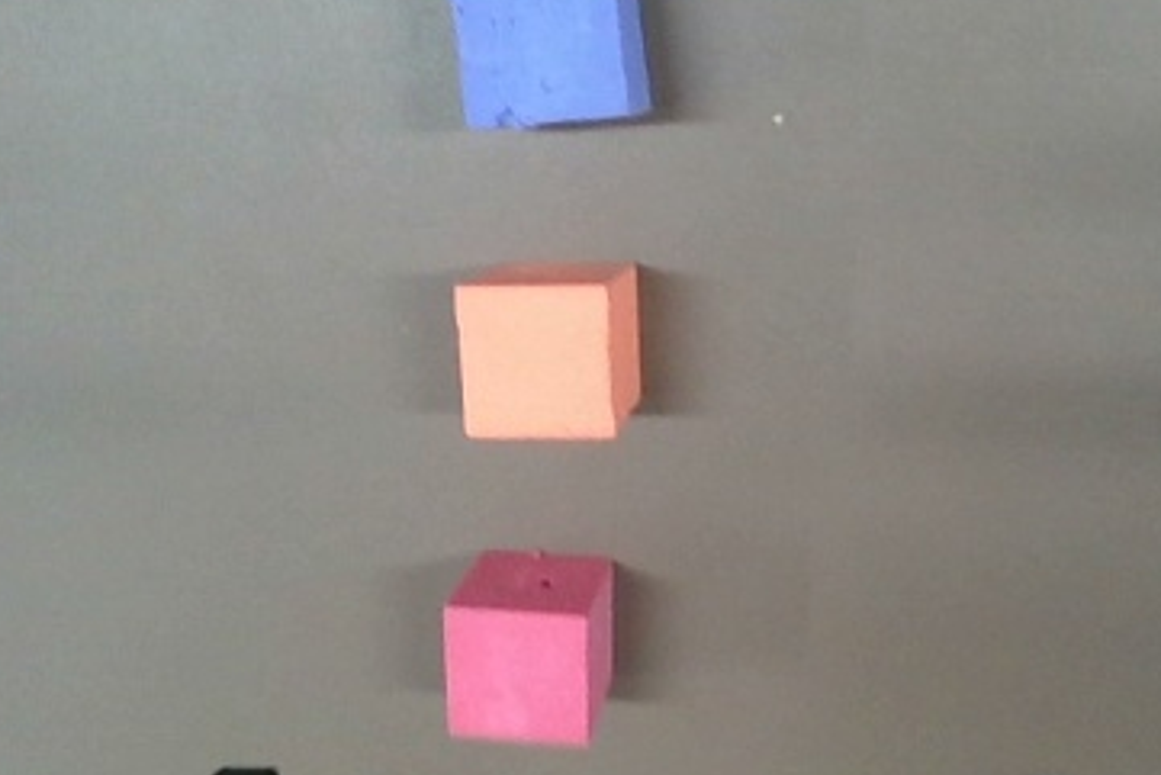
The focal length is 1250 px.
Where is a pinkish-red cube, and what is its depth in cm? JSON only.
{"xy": [532, 612], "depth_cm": 50.6}
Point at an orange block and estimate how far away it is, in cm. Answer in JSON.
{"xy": [545, 329], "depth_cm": 46.8}
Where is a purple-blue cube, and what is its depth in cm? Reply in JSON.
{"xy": [545, 24], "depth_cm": 44.8}
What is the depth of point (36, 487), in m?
0.569
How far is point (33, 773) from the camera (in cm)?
60.6
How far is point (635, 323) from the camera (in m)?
0.520
